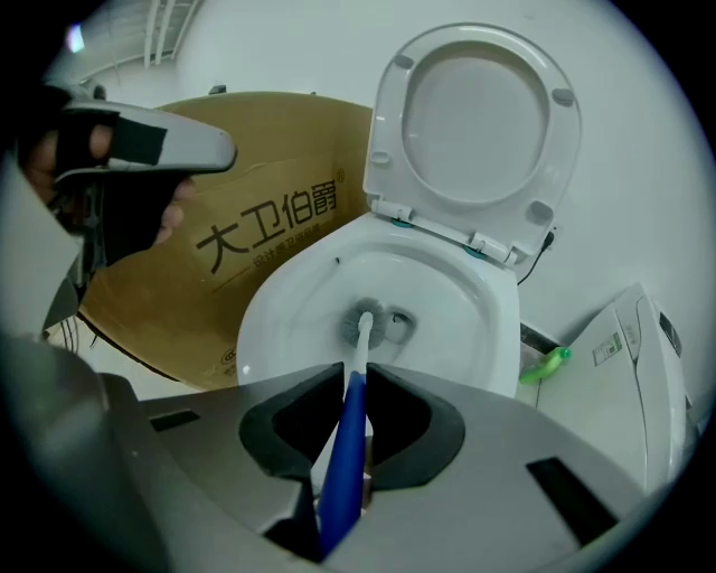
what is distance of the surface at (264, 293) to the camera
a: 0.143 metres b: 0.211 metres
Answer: b
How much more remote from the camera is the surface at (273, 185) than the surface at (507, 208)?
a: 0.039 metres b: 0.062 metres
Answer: b
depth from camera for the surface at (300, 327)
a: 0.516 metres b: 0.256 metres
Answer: b
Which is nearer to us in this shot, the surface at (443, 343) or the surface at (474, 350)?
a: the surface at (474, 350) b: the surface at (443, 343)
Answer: a
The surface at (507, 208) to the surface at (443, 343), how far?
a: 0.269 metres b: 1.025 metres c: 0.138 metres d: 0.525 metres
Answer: a
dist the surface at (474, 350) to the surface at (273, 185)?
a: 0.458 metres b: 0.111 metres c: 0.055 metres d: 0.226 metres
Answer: a
